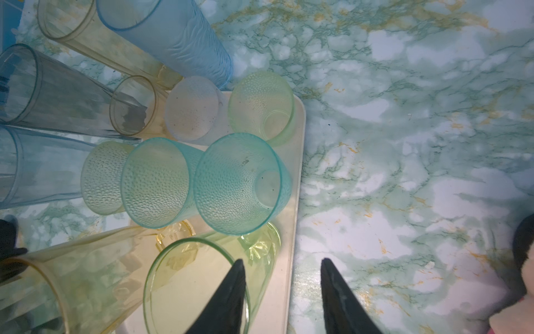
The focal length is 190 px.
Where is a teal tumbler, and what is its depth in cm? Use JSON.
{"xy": [160, 165], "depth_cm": 17.6}
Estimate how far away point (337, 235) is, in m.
0.24
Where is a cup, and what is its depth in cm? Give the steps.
Location: (262, 100)
Edge pixels: (231, 93), (294, 117)
Size in pixels = √((294 - 231)² + (117 - 93)²) = 67 px
Physical size ≈ 7.5 cm
Depth = focal length × physical size / size in pixels = 190 × 7.5 / 67 = 21.3 cm
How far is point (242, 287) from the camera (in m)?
0.09
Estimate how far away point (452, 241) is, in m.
0.22
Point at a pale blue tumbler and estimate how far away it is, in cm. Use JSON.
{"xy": [167, 27], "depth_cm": 17.9}
